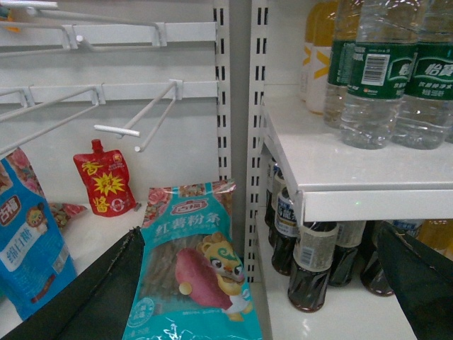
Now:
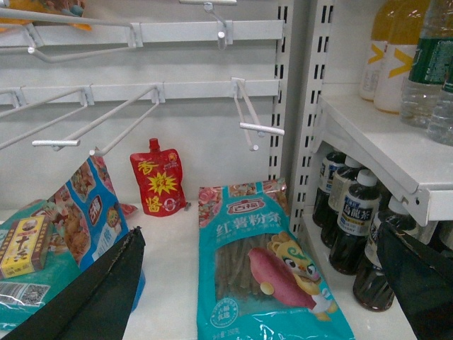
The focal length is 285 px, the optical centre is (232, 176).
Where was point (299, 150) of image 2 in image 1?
[247, 151]
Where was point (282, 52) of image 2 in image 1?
[222, 53]
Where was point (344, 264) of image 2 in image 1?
[283, 265]
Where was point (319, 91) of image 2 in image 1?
[262, 92]
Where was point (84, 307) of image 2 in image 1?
on the gripper
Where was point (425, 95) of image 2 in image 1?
[340, 97]
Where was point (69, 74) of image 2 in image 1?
[8, 75]
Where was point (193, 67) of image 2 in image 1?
[132, 69]
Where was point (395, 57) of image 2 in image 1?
[317, 58]
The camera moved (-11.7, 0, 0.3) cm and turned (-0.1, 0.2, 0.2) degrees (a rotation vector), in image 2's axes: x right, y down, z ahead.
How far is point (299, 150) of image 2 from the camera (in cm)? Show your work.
Match in image 1: (247, 151)
Lens distortion: small
Without the rotation = (247, 151) rotated by (0.1, -0.2, -0.2) degrees = (246, 150)
Disparity in x = 246 - 299 = -53 px
Pixels from centre = 246 - 232 = 14 px
Depth = (focal length * move right - pixels from centre * move ahead) / disparity = (285 * (-11.7) - 14 * 0.3) / (-53) = (-3334.5 - 4.2) / (-53) = -3338.7 / (-53) = 63.0 cm
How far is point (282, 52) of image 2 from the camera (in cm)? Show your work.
Match in image 1: (222, 53)
Lens distortion: small
Without the rotation = (222, 53) rotated by (0.1, -0.2, -0.2) degrees = (221, 52)
Disparity in x = 221 - 282 = -61 px
Pixels from centre = 221 - 232 = -11 px
Depth = (focal length * move right - pixels from centre * move ahead) / disparity = (285 * (-11.7) - (-11) * 0.3) / (-61) = (-3334.5 - (-3.3)) / (-61) = -3331.2 / (-61) = 54.6 cm
